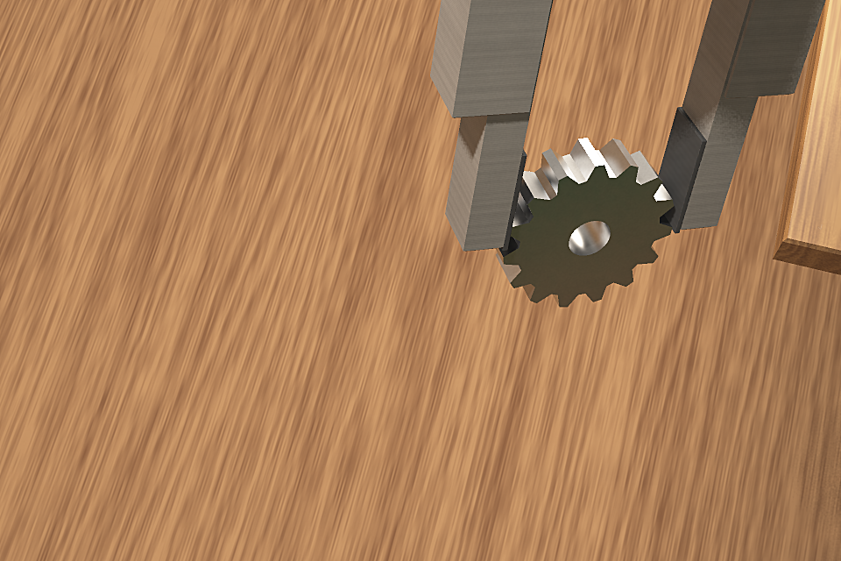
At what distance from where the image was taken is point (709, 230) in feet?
5.943

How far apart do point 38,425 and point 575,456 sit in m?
0.634

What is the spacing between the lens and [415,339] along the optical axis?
1755mm

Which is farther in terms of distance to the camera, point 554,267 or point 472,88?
point 554,267

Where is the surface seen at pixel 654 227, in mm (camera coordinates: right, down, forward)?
(73, -17, 455)

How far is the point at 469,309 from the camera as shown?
1770 mm

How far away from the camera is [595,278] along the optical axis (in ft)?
1.515

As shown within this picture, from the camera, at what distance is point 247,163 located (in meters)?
1.846

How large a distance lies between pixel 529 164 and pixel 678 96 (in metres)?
0.219

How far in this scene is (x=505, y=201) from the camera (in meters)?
0.426

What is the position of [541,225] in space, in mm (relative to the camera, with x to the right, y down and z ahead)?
(37, -17, 440)

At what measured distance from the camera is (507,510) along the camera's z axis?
5.496 ft

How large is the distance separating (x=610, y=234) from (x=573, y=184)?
1.06 inches

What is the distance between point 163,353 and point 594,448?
527 millimetres

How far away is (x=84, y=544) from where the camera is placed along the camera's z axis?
1659mm

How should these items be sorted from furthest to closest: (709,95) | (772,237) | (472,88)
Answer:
1. (772,237)
2. (709,95)
3. (472,88)

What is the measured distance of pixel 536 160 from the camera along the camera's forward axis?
184.8cm

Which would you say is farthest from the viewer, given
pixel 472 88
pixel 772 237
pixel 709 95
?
pixel 772 237

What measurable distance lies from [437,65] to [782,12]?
9.8 centimetres

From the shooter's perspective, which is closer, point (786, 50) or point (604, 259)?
point (786, 50)

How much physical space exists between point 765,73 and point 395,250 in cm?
138.6

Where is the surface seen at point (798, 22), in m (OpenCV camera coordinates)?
(0.107, -0.073, 0.412)

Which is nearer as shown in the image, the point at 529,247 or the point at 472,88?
the point at 472,88
